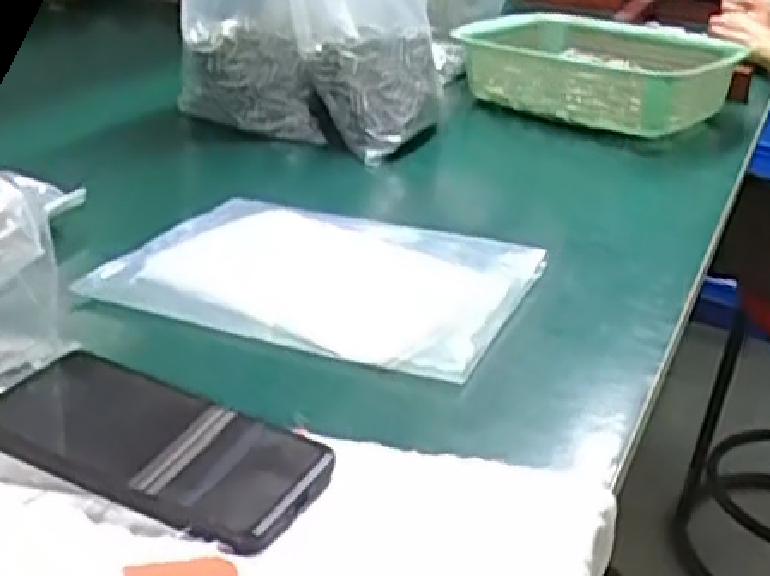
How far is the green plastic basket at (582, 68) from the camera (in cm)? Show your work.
Endpoints: (451, 36), (732, 78)
Physical span ≈ 31.1 cm
Apparent span = √((732 - 451)² + (78 - 36)²) = 284 px
Focal length ≈ 1050 px
Distance = focal length × physical span / apparent span = 1050 × 31.1 / 284 = 115.0 cm
